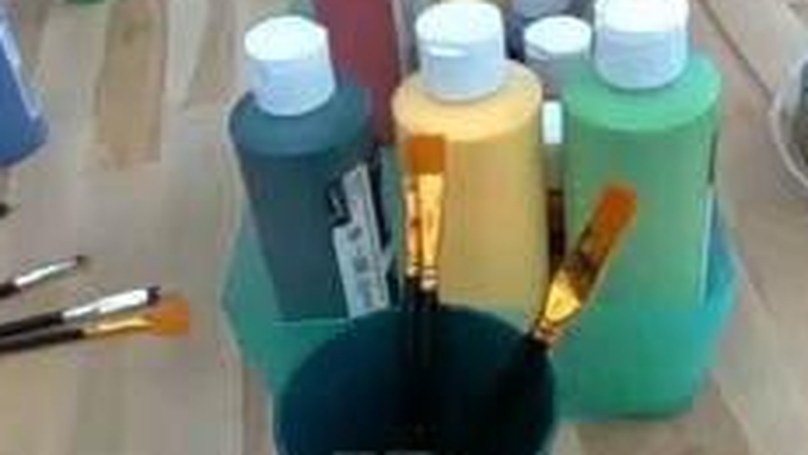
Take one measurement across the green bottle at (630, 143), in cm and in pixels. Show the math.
Physical span: about 4.6 cm
Edge pixels: (564, 143), (715, 143)
Apparent span = 715 - 564 = 151 px
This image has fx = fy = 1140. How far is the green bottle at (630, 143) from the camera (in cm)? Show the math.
Distance = focal length * physical span / apparent span = 1140 * 4.6 / 151 = 34.7 cm
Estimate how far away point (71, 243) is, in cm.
58.3
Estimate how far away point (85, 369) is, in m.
0.515
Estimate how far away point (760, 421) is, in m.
0.427
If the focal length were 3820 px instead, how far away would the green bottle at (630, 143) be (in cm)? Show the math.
Distance = focal length * physical span / apparent span = 3820 * 4.6 / 151 = 116.4 cm
